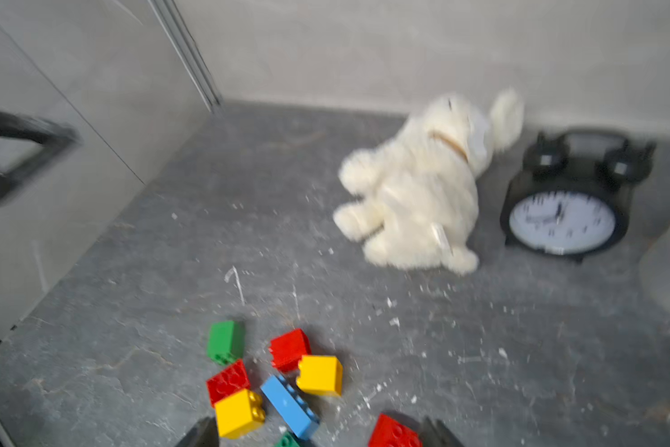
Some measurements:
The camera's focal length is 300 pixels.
[request] The location of the blue brick at pixel (302, 423): how do I move the white plush toy at pixel (413, 177) there, using the camera's left/right, up/down and forward/back?
[reply] left 4.4 inches, down 8.9 inches, back 0.2 inches
[request] Taking the yellow brick at pixel (239, 412) as the fixed target, in which direction, right or left, must the white plush toy travel within the frame?
[reply] left
[request] To head to the white plush toy, should the yellow brick at pixel (239, 412) move down or up in the image?
[reply] up
